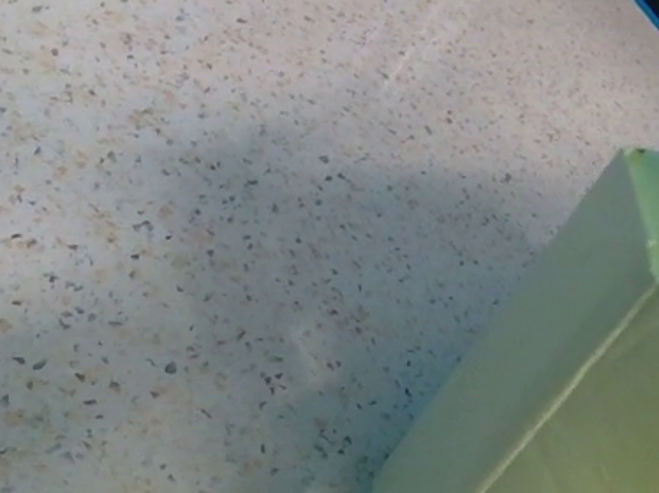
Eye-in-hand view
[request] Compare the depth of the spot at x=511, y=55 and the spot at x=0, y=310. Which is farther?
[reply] spot at x=511, y=55
